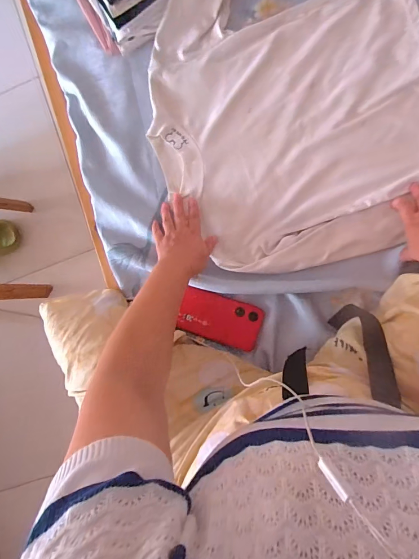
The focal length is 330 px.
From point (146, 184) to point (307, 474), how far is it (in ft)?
1.66

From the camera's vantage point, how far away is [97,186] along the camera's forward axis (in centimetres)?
61.6

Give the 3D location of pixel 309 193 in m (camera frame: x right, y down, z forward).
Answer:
(0.175, -0.154, 0.573)

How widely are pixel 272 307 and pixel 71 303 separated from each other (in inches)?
13.38

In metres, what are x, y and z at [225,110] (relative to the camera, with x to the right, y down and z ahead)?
(0.029, -0.311, 0.580)

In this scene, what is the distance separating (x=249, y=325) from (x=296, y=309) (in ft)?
0.28

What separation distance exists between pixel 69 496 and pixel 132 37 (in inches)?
26.98

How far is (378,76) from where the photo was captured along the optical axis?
1.777 feet

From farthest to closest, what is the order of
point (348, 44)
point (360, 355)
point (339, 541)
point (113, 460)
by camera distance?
point (348, 44) → point (360, 355) → point (113, 460) → point (339, 541)

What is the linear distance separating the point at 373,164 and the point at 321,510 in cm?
51.8

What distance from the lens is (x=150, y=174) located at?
60.2 cm

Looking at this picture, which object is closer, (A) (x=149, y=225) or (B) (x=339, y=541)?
(B) (x=339, y=541)

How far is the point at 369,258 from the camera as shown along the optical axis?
0.56m

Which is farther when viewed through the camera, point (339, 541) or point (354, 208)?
point (354, 208)

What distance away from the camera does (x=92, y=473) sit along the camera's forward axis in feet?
0.83

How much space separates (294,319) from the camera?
582 mm

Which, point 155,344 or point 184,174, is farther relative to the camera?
point 184,174

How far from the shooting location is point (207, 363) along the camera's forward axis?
0.55 meters

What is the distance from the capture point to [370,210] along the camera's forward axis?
558 mm

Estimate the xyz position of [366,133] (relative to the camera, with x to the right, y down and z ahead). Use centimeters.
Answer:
(27.2, -25.4, 55.5)

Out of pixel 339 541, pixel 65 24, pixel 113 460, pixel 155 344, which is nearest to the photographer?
pixel 339 541

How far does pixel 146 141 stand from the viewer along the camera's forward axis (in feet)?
1.96

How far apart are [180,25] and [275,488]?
0.68m
